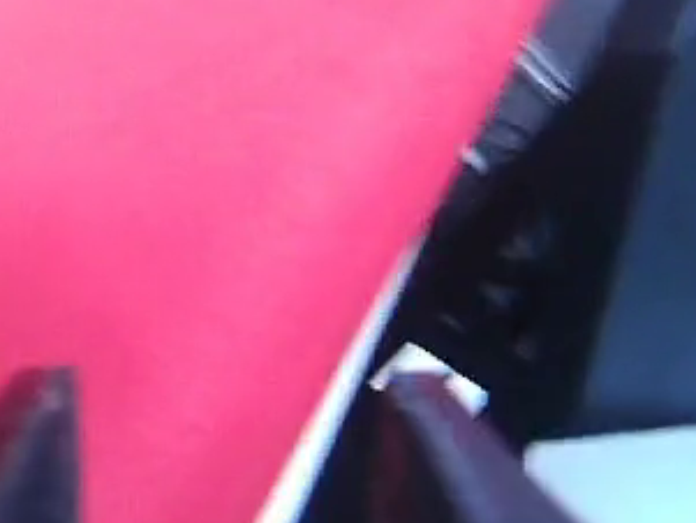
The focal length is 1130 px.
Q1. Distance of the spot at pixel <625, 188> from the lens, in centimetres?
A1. About 31 centimetres.

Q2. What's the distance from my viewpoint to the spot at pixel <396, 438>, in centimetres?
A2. About 11 centimetres.

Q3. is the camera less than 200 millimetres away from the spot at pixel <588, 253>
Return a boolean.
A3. false

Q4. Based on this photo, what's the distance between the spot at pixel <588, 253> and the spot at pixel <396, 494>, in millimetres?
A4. Close to 249 millimetres.

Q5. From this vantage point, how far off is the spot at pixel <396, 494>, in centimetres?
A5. About 9 centimetres.

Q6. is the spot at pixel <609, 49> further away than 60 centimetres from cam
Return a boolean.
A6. false

